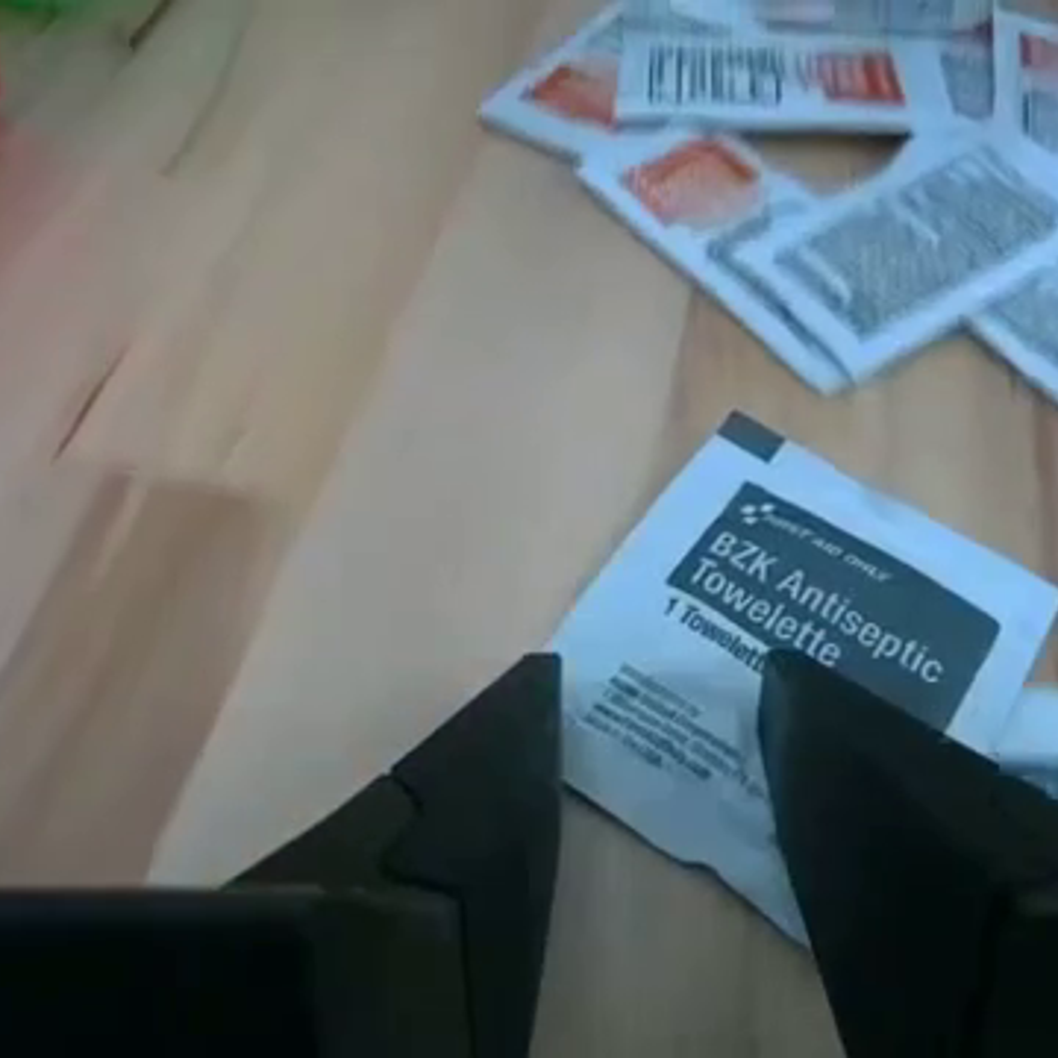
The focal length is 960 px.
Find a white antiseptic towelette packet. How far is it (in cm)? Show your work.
Pixel: (747, 77)
Edge pixels: (620, 73), (945, 92)
Size in the image = √((945 − 620)² + (92 − 73)²) = 326 px
Real size ≈ 4.9 cm
Depth = focal length × real size ÷ size in the image = 960 × 4.9 ÷ 326 = 14.4 cm
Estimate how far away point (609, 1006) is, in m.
0.08
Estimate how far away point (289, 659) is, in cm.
9.7
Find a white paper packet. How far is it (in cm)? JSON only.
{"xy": [924, 245], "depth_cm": 12.7}
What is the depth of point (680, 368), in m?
0.12
